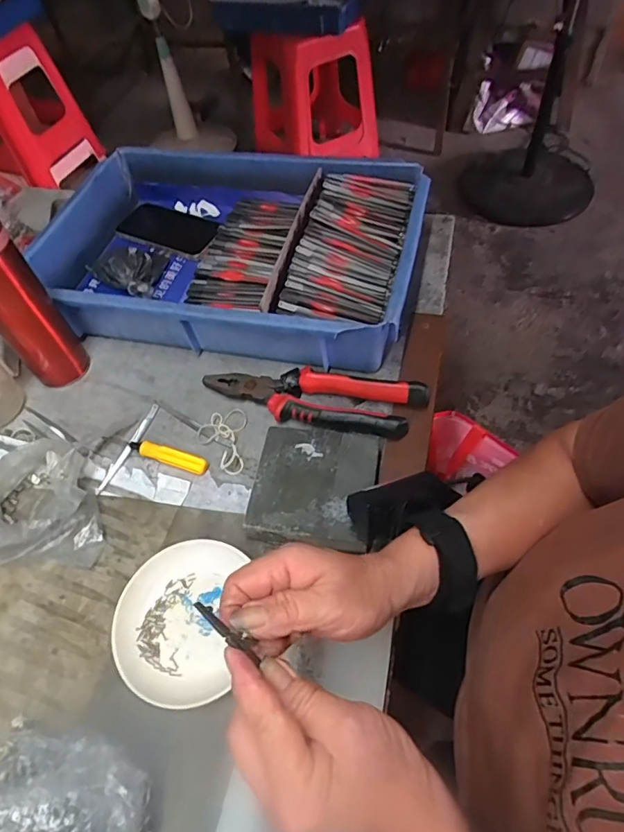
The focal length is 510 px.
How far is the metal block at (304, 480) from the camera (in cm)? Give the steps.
Edge pixels: (307, 426), (285, 543)
Physical size parallel to the image plane ~ 10.5 cm
Apparent size = sqrt((307 - 285)**2 + (543 - 426)**2) = 119 px
Distance = focal length * physical size / apparent size = 510 * 10.5 / 119 = 45.0 cm
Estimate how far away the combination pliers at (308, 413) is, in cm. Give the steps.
Edge pixels: (202, 377), (426, 406)
Physical size parallel to the image plane ~ 22.6 cm
Apparent size = sqrt((426 - 202)**2 + (406 - 377)**2) = 226 px
Distance = focal length * physical size / apparent size = 510 * 22.6 / 226 = 51.0 cm
